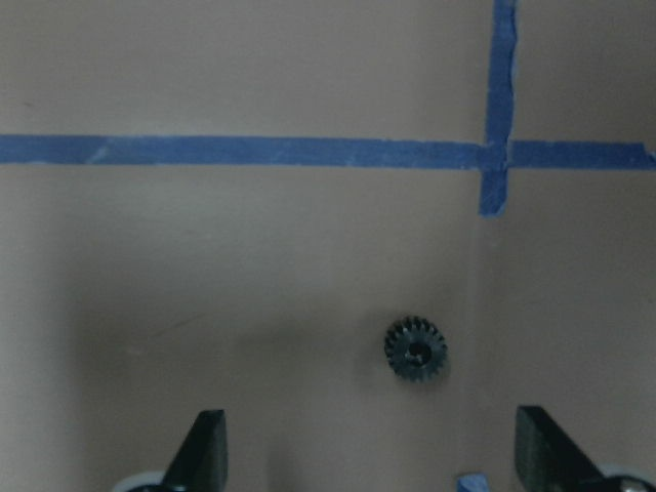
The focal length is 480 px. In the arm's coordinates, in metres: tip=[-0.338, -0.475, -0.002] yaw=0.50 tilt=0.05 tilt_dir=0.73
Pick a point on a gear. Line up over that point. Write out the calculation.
Gear: pixel (415, 347)
Going straight down, the gripper lands at: (360, 392)
Error right in the picture ≈ 0.019 m
Error up in the picture ≈ 0.019 m
Picture right, in the arm's axes = (cos(yaw), sin(yaw)) = (cos(0.50), sin(0.50)) = (0.878, 0.479)
Picture up, in the arm's axes = (-sin(yaw), cos(yaw)) = (-0.479, 0.878)
Move = error right × picture right + error up × picture up = 0.019 × (0.878, 0.479) + 0.019 × (-0.479, 0.878) = (0.008, 0.026) m
New position = tip + move = (-0.338, -0.475) + (0.008, 0.026) = (-0.330, -0.449) m
Distance to move = √(0.008² + 0.026²) = 0.027 m
Lined up already (within 0.02 m)? 0.027 ≥ 0.02, so no
